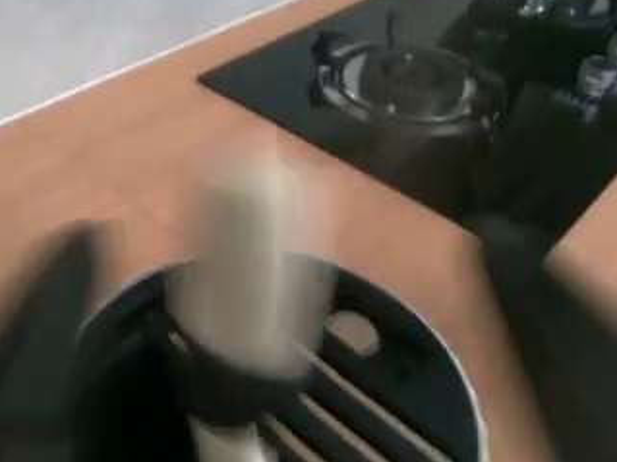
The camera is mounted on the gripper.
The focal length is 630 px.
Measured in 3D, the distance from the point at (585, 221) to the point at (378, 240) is 8.1 inches.
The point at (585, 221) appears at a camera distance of 23.9 inches.
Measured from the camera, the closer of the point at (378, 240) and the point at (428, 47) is the point at (378, 240).
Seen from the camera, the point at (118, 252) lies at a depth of 19.2 inches.
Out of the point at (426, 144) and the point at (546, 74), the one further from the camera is the point at (546, 74).
